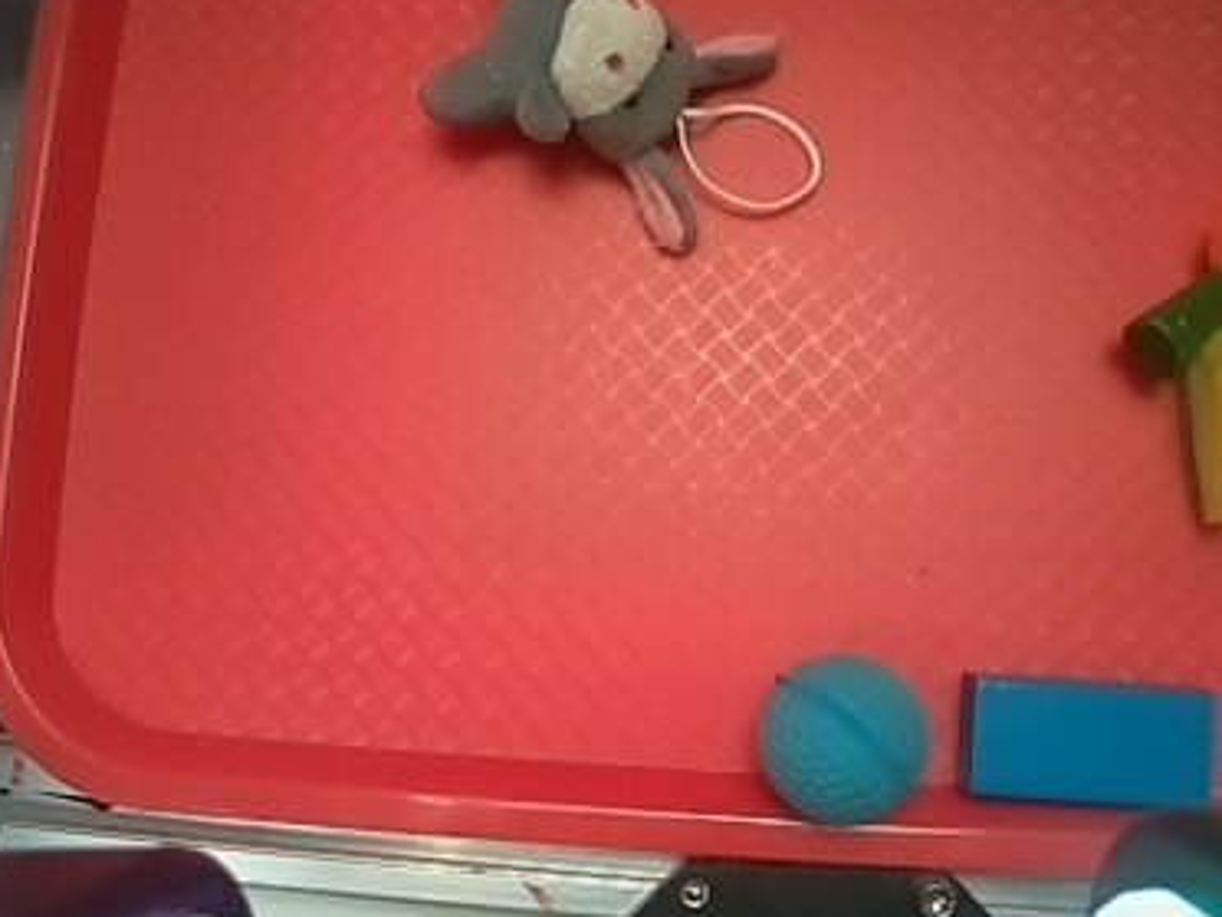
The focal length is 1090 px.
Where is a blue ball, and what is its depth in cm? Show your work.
Pixel: (842, 737)
Edge pixels: (760, 739), (931, 739)
Size in the image = 931 - 760 = 171 px
Actual size ~ 3.8 cm
Distance from the camera = focal length * actual size / size in the image = 1090 * 3.8 / 171 = 24.2 cm
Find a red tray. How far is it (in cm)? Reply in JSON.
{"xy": [142, 481], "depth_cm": 28.6}
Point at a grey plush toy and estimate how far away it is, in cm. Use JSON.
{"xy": [573, 54], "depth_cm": 25.9}
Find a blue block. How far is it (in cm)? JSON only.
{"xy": [1088, 737], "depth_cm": 25.5}
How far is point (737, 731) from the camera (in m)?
0.271
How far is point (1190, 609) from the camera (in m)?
0.269
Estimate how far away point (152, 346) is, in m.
0.289
